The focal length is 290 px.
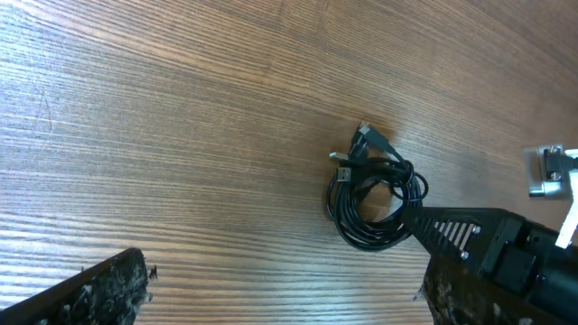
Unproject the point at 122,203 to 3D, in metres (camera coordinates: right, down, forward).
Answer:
(-0.124, 0.030, 0.216)

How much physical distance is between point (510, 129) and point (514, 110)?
2.4 cm

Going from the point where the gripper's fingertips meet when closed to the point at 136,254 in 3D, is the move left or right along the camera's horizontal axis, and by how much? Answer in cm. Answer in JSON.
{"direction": "left", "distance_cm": 4.6}

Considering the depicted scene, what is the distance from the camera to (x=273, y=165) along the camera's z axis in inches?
10.13

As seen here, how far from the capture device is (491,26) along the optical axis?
0.33 metres

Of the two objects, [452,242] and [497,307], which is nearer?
[497,307]

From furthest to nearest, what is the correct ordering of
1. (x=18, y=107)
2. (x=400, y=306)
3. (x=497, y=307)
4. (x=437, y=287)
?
(x=400, y=306), (x=18, y=107), (x=437, y=287), (x=497, y=307)

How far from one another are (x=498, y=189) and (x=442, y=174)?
4.39 inches

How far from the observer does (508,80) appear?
0.36 meters

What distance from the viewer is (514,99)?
36.6 cm

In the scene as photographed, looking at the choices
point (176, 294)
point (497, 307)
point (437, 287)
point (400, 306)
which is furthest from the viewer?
point (400, 306)

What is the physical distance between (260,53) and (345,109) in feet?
0.31

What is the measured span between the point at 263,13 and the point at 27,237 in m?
0.23

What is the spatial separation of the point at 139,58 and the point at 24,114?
0.259 ft

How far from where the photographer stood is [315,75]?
25.7cm

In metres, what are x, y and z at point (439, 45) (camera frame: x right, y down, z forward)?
(0.157, -0.124, 0.305)

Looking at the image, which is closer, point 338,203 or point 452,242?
point 452,242

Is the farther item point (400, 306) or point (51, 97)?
point (400, 306)

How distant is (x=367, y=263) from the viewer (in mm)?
320

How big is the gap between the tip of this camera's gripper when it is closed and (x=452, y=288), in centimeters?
4.8

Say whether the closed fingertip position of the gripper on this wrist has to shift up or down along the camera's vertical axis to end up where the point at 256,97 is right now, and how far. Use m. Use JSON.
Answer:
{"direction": "up", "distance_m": 0.087}

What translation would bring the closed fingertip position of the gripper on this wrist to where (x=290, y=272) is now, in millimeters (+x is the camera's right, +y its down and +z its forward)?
(2, 72, 188)

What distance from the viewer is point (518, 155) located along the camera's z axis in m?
0.39

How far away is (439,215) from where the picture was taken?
0.792 ft

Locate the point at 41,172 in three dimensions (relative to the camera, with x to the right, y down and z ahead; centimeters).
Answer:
(-16.6, 0.6, 19.4)

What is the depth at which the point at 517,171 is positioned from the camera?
0.40 m

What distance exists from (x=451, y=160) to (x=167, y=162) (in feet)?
1.01
